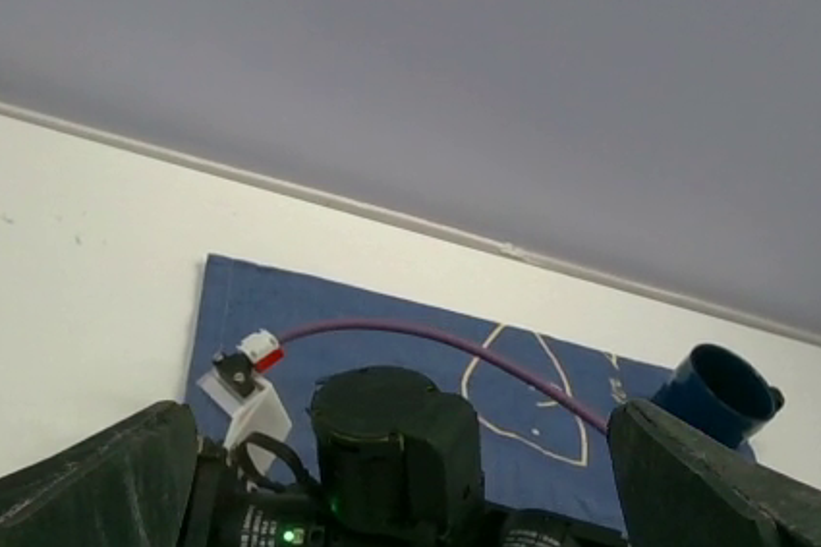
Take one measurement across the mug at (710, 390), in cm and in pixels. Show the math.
Actual size ≈ 8.3 cm
Edges: (680, 364), (756, 430)
Apparent size = sqrt((756 - 680)^2 + (430 - 364)^2) = 101 px
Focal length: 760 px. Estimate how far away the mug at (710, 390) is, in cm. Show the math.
Distance from the camera = focal length * actual size / apparent size = 760 * 8.3 / 101 = 62.5 cm
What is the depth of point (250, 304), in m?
0.60
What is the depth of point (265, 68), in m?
0.67
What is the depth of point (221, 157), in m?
0.73
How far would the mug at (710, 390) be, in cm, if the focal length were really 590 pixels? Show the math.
Distance from the camera = focal length * actual size / apparent size = 590 * 8.3 / 101 = 48.5 cm
